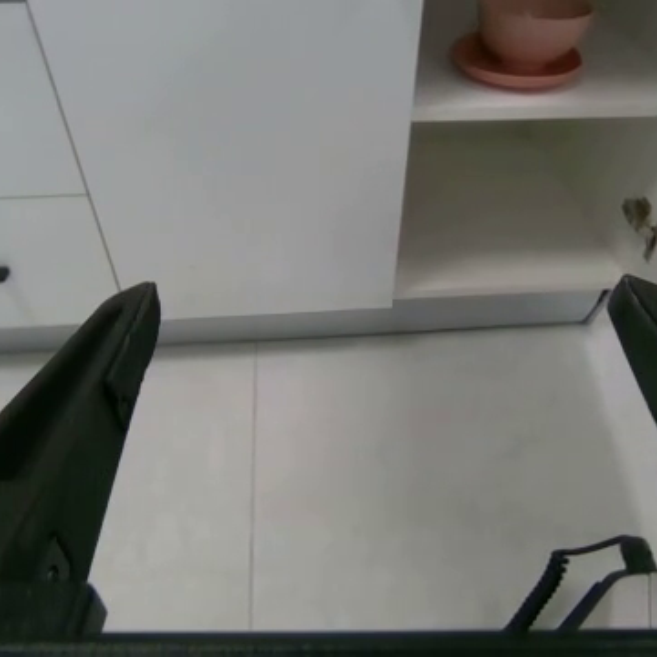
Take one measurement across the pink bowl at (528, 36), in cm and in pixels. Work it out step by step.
Physical size ≈ 11.9 cm
Endpoints: (482, 36), (581, 36)
Apparent size = 581 − 482 = 99 px
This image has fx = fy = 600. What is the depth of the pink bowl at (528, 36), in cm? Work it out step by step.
Depth = focal length × physical size / apparent size = 600 × 11.9 / 99 = 72.1 cm
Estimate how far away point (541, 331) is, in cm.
99.1
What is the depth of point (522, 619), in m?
0.661
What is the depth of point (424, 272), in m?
0.915
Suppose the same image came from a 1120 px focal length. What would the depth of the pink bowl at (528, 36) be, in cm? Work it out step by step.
Depth = focal length × physical size / apparent size = 1120 × 11.9 / 99 = 134.6 cm
